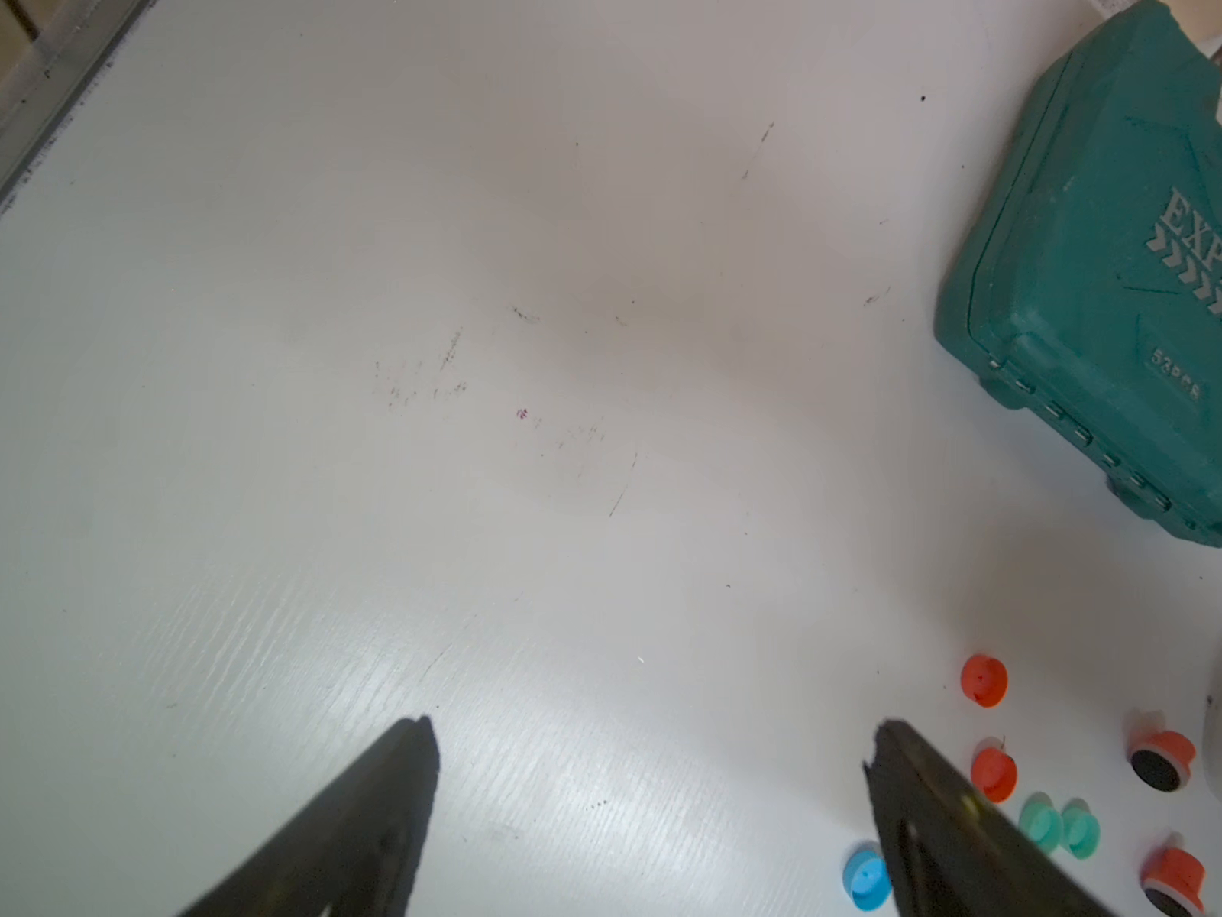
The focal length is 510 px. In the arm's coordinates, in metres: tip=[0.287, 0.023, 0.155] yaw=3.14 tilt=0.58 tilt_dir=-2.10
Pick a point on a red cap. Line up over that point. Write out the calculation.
Red cap: at (984, 673)
Going straight down, the gripper lands at: (554, 583)
Offset right in the image ≈ 0.246 m
Offset up in the image ≈ -0.064 m
Image right, in the arm's axes = (cos(yaw), sin(yaw)) = (cos(3.14), sin(3.14)) = (-1.000, 0.002)
Image up, in the arm's axes = (-sin(yaw), cos(yaw)) = (-0.002, -1.000)
Move = offset right * image right + offset up * image up = 0.246 * (-1.000, 0.002) + (-0.064) * (-0.002, -1.000) = (-0.246, 0.064) m
Goal = tip + move = (0.287, 0.023) + (-0.246, 0.064) = (0.041, 0.087) m
Distance to move = sqrt((-0.246)^2 + 0.064^2) = 0.254 m
Lined up before moving (within 0.02 m)? 0.254 >= 0.02, so no
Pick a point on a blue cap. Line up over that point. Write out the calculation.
Blue cap: at (866, 876)
Going straight down, the gripper lands at: (554, 583)
Offset right in the image ≈ 0.167 m
Offset up in the image ≈ -0.161 m
Image right, in the arm's axes = (cos(yaw), sin(yaw)) = (cos(3.14), sin(3.14)) = (-1.000, 0.002)
Image up, in the arm's axes = (-sin(yaw), cos(yaw)) = (-0.002, -1.000)
Move = offset right * image right + offset up * image up = 0.167 * (-1.000, 0.002) + (-0.161) * (-0.002, -1.000) = (-0.167, 0.161) m
Goal = tip + move = (0.287, 0.023) + (-0.167, 0.161) = (0.120, 0.184) m
Distance to move = sqrt((-0.167)^2 + 0.161^2) = 0.232 m
Lined up before moving (within 0.02 m)? 0.232 >= 0.02, so no
